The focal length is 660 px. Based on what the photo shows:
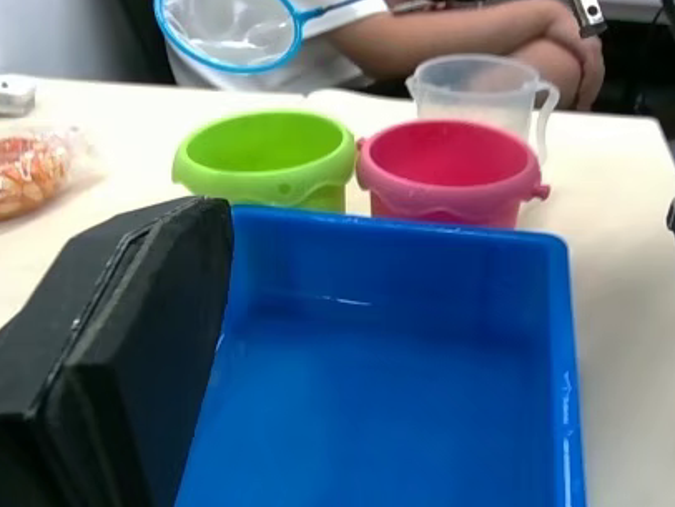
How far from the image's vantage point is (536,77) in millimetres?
374

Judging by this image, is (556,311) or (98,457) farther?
(556,311)

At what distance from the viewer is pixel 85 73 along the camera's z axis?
915 mm

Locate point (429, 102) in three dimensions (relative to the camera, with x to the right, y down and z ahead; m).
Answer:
(0.060, -0.098, 0.420)

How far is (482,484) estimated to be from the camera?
0.278 metres

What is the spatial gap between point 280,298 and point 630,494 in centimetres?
21.7

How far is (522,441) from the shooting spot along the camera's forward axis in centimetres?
29.8

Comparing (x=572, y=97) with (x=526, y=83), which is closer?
(x=526, y=83)

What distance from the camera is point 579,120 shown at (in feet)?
1.951

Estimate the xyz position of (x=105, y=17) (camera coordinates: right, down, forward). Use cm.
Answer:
(-32.2, -33.0, 94.0)

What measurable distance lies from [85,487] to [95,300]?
1.7 centimetres

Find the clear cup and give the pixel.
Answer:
[482,95]

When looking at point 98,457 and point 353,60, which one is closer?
point 98,457

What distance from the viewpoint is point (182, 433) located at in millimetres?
76

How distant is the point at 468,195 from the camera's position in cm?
36.2

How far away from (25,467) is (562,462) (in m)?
0.200

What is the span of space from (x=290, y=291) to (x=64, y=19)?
668mm

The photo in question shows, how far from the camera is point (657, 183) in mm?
472
